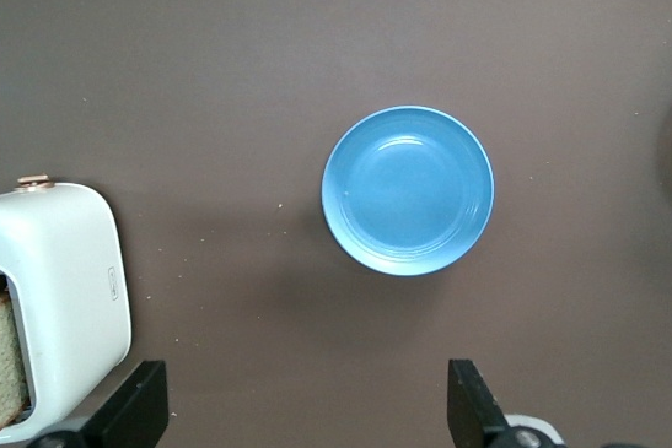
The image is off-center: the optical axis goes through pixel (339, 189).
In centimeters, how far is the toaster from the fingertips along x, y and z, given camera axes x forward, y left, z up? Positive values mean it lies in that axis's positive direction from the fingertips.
(26.2, 25.2, -3.5)

